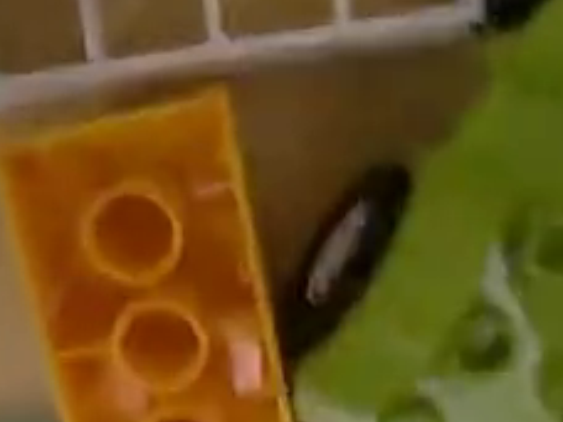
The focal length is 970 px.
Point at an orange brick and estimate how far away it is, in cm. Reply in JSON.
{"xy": [161, 336], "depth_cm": 13.5}
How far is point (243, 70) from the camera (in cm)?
14.2
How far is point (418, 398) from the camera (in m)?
0.132
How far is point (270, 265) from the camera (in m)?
0.152
